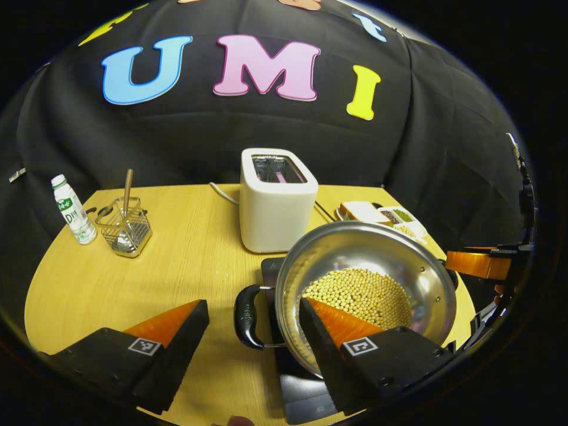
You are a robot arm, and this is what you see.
Q: Compare the point at (325,332) with the point at (156,208): which one is closer to the camera? Answer in a sentence.
A: Between the point at (325,332) and the point at (156,208), the one that comes first in depth is the point at (325,332).
Q: What's the distance to the white toaster at pixel (277,201) from the camera position? Answer in a sentence.
A: The white toaster at pixel (277,201) has a depth from the camera of 30.8 centimetres.
Q: Can you tell how far the point at (383,186) is from the camera? Answer in a sentence.
A: The distance between the lens and the point at (383,186) is 98.3 centimetres.
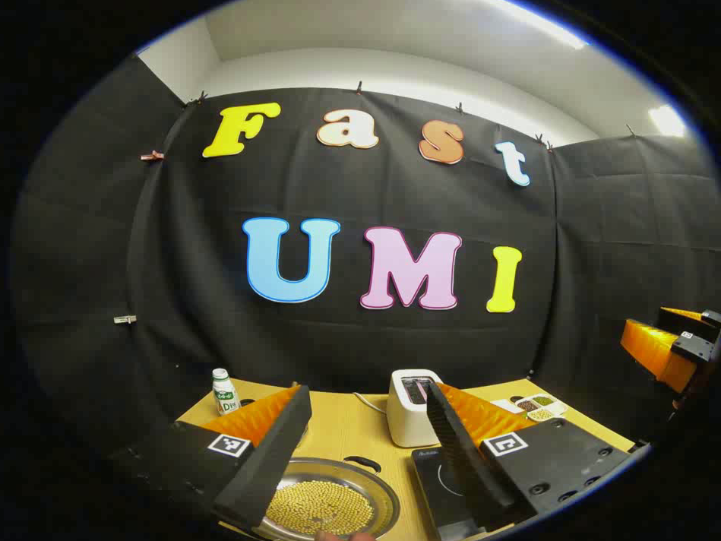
Q: Compare the point at (526,181) with the wooden table at pixel (346,428): which one is closer to the camera? Answer in a sentence.
A: Between the point at (526,181) and the wooden table at pixel (346,428), the one that comes first in depth is the wooden table at pixel (346,428).
Q: What's the distance to the point at (520,264) from the camera position? Answer in a sentence.
A: The point at (520,264) has a depth from the camera of 89.9 centimetres.
Q: Can you tell how far the point at (203,359) is from the camera? Answer in a sentence.
A: The distance between the lens and the point at (203,359) is 73.6 centimetres.
